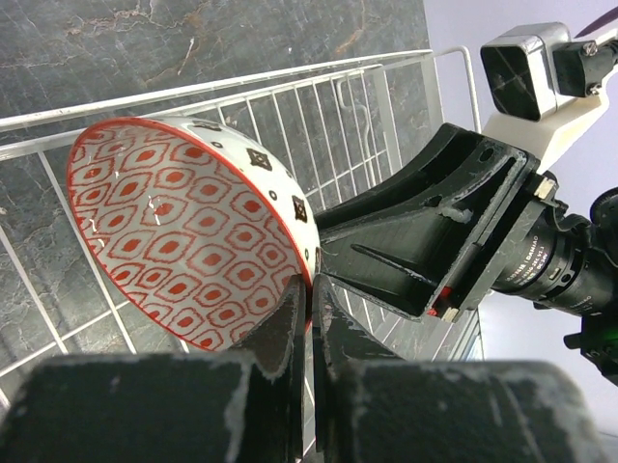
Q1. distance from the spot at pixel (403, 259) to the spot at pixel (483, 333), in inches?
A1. ~29.8 in

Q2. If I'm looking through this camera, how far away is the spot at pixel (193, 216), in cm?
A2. ~17.5 cm

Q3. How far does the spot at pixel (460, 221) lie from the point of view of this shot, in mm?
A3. ~190 mm

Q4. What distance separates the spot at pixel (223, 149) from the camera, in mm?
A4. ~121 mm

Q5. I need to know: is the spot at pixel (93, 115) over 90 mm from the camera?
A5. Yes

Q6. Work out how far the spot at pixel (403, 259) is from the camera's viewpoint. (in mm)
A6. ~205 mm

